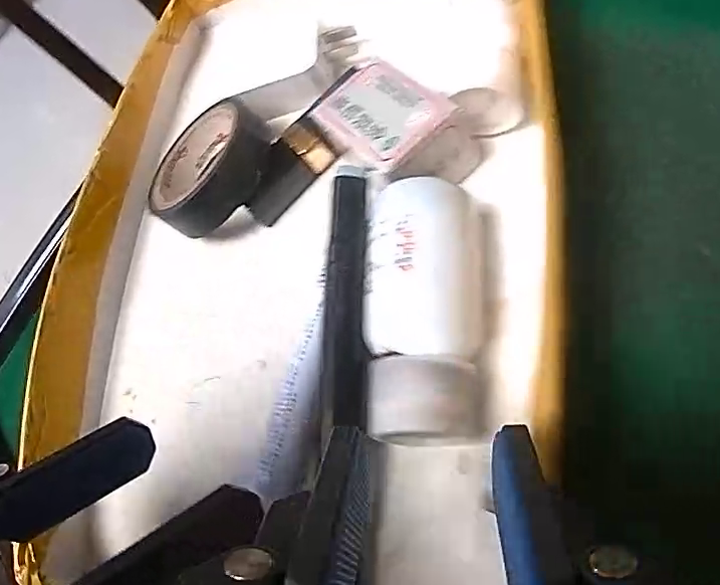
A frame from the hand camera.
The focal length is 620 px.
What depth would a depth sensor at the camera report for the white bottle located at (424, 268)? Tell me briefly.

Looks like 17.2 centimetres.

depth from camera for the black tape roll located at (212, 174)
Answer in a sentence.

The camera is 21.9 centimetres from the black tape roll located at (212, 174).

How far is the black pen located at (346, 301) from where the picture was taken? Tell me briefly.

About 18.9 centimetres.

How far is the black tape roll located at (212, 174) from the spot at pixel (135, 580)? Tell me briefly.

Around 14.7 centimetres.

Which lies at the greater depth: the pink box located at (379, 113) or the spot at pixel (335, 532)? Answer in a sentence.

The pink box located at (379, 113) lies farther out.

